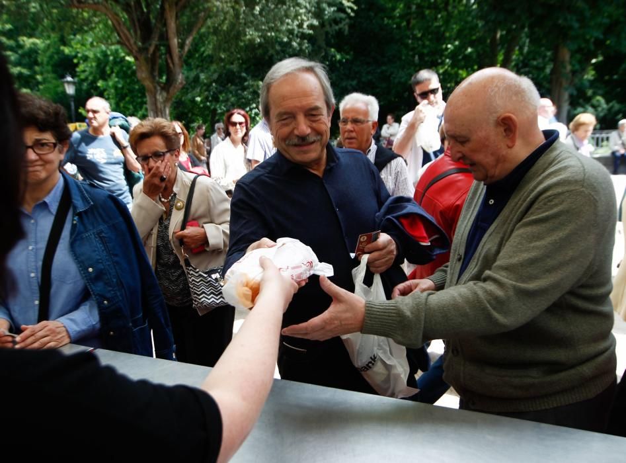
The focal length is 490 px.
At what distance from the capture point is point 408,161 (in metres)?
5.09

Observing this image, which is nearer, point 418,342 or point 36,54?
point 418,342

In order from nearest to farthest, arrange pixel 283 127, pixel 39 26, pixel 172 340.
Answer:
pixel 283 127 < pixel 172 340 < pixel 39 26

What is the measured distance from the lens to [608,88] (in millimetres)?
22828

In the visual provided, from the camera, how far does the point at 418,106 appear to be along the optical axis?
468cm

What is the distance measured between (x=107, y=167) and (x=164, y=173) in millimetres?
2613

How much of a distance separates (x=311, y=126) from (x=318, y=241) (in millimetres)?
475

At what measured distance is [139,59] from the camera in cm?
1398

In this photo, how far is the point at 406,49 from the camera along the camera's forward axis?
70.0 ft

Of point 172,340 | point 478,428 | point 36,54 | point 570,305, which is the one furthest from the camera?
point 36,54

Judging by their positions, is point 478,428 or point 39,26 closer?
point 478,428

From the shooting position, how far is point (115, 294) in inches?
82.4

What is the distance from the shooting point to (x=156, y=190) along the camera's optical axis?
112 inches

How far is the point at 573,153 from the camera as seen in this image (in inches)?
59.9

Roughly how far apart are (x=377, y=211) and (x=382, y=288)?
14.7 inches

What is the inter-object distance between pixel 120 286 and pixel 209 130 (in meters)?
20.4

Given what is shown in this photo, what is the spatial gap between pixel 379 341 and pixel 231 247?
2.32ft

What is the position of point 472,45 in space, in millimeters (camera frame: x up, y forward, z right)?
(7210, 18875, 6220)

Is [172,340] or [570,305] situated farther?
[172,340]

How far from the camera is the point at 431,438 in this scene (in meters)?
1.22

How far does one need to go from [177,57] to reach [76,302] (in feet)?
45.1

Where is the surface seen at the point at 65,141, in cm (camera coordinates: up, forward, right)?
(40, 215, -110)

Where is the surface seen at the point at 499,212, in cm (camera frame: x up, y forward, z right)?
(6, 164, 63)
